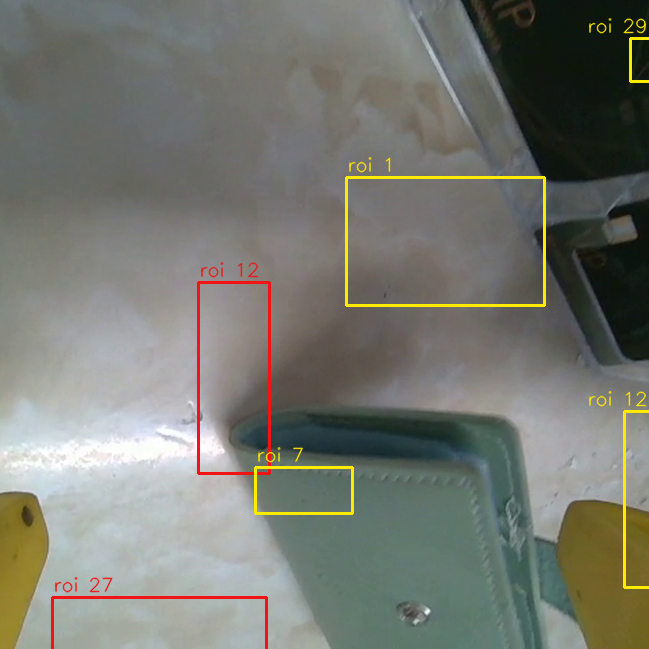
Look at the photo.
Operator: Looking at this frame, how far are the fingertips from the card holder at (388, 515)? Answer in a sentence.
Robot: From the fingertips, the distance to the card holder at (388, 515) comes to 0.055 metres.
